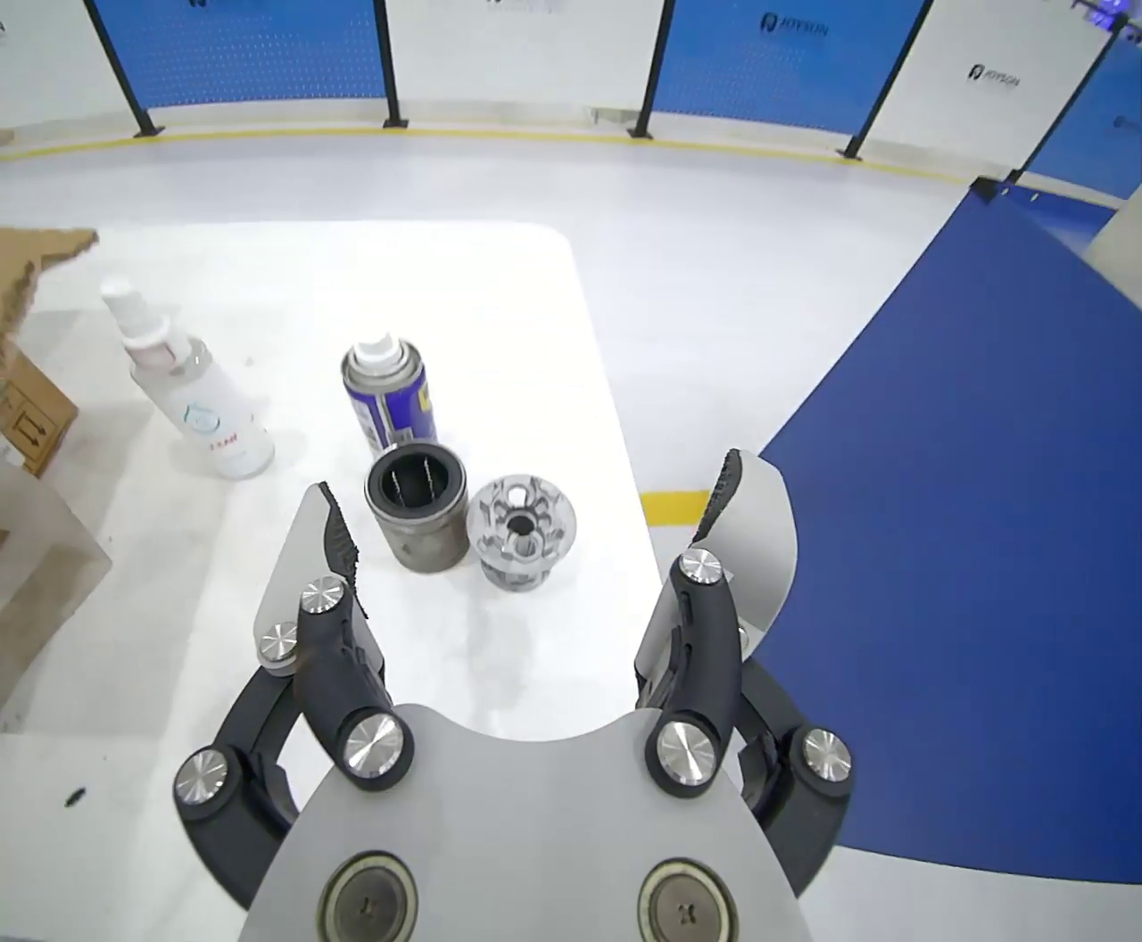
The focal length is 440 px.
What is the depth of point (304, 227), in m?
0.473
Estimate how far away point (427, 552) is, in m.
0.241
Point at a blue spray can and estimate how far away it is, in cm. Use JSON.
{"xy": [389, 388], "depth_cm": 22.5}
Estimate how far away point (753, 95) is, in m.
2.328
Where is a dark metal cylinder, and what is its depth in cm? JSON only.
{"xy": [417, 516], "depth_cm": 20.9}
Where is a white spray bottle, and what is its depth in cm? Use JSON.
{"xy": [191, 392], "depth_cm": 23.5}
